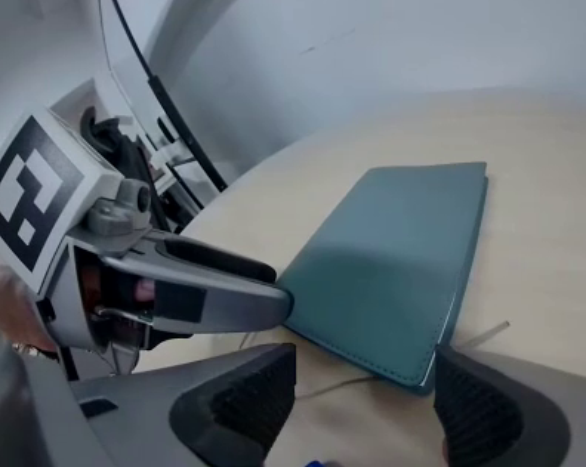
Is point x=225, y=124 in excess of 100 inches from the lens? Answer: No
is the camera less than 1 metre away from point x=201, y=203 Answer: No
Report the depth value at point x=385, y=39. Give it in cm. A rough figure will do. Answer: 48 centimetres
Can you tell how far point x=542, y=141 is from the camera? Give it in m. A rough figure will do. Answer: 0.16 metres
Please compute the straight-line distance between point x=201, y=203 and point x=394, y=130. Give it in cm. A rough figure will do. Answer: 220 centimetres
